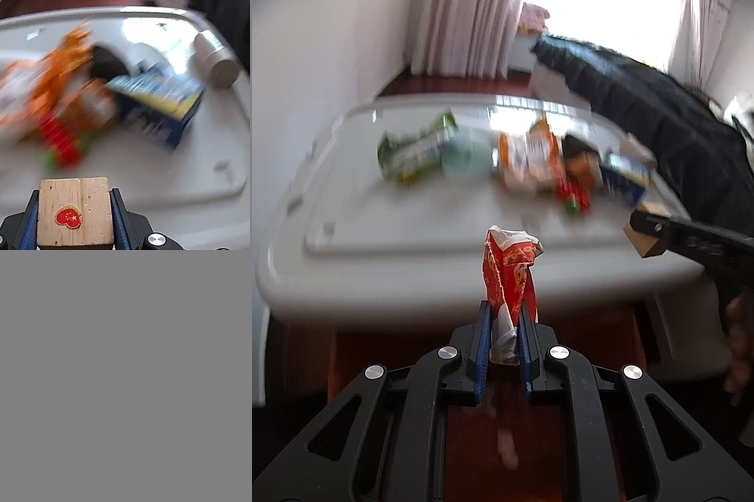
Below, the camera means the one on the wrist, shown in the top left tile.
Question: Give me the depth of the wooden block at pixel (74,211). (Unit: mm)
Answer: 98 mm

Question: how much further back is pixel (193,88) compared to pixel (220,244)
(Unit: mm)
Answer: 53 mm

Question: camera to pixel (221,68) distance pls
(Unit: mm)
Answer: 272 mm

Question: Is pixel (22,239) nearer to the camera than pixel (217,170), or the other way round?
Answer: pixel (22,239)

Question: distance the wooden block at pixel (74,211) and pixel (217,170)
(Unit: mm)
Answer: 169 mm

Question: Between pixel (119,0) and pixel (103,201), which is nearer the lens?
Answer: pixel (103,201)

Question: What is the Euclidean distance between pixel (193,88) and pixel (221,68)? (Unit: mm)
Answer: 87 mm

